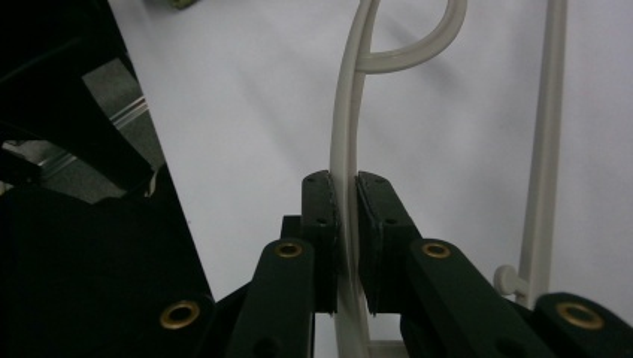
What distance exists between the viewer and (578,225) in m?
0.154

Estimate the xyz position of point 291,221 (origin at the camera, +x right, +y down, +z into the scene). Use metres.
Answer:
(-0.007, 0.012, 0.091)

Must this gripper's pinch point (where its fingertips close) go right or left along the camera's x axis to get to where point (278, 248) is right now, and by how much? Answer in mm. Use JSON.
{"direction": "left", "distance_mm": 17}

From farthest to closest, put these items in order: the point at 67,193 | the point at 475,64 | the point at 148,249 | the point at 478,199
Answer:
1. the point at 67,193
2. the point at 148,249
3. the point at 475,64
4. the point at 478,199

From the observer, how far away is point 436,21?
0.764 ft

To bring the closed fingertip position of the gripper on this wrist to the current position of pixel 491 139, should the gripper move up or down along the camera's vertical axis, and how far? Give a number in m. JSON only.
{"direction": "up", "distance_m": 0.031}

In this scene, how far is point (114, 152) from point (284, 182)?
0.397 m

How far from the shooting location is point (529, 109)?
0.610 ft

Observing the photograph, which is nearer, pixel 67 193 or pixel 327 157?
pixel 327 157

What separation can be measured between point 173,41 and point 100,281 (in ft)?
0.741

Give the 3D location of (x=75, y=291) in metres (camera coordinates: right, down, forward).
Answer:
(-0.181, 0.084, 0.242)

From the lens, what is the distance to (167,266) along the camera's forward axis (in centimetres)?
27.2

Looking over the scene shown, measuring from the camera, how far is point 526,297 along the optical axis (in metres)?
0.135

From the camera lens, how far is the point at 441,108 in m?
0.203

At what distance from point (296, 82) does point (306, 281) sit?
206mm

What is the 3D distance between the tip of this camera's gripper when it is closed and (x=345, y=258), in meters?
0.023

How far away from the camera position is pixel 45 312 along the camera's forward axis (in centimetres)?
23.1

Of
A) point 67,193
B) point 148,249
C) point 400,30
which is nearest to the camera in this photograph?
point 400,30

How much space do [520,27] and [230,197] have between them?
22.2 cm

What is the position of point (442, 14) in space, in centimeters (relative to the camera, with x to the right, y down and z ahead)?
(9.3, -12.1, 23.4)

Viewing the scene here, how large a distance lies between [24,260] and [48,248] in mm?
16

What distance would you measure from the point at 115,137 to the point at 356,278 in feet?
1.650

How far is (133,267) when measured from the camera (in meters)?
0.264

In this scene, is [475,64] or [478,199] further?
[475,64]

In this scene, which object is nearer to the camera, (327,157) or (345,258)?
(345,258)

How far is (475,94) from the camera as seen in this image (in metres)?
0.200

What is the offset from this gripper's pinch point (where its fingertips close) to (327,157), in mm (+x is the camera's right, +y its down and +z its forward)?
(-1, -23, 97)
